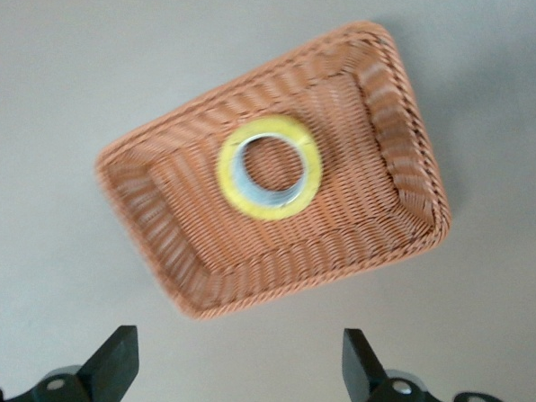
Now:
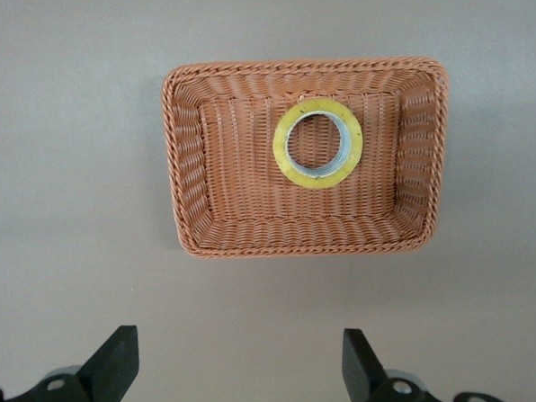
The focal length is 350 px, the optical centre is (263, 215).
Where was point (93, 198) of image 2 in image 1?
[100, 285]
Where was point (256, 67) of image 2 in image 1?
[168, 119]
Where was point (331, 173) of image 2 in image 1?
[297, 194]
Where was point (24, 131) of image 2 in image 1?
[24, 247]
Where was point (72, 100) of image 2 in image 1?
[46, 207]
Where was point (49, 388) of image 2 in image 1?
on the gripper
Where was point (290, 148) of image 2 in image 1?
[254, 177]
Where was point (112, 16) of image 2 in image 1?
[43, 120]
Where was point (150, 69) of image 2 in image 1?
[94, 153]
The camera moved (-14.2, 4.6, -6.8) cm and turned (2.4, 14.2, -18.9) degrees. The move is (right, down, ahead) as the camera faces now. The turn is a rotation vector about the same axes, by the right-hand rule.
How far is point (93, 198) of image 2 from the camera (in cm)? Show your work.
Same point in image 1: (100, 285)
Lens distortion: small
Without the rotation = (100, 285) rotated by (-2.4, -14.2, 18.9) degrees = (-43, 231)
Shift in x = -43 - 93 = -136 px
Pixels from centre = -43 - 263 = -306 px
Depth = (focal length × move right - pixels from centre × move ahead) / shift = (350 × (-14.2) - (-306) × (-6.8)) / (-136) = (-4970 - 2080.8) / (-136) = -7050.8 / (-136) = 51.8 cm
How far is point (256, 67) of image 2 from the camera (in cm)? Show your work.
Same point in image 1: (168, 119)
Lens distortion: small
Without the rotation = (168, 119) rotated by (-2.4, -14.2, 18.9) degrees = (108, 84)
Shift in x = 108 - 256 = -148 px
Pixels from centre = 108 - 263 = -155 px
Depth = (focal length × move right - pixels from centre × move ahead) / shift = (350 × (-14.2) - (-155) × (-6.8)) / (-148) = (-4970 - 1054) / (-148) = -6024 / (-148) = 40.7 cm
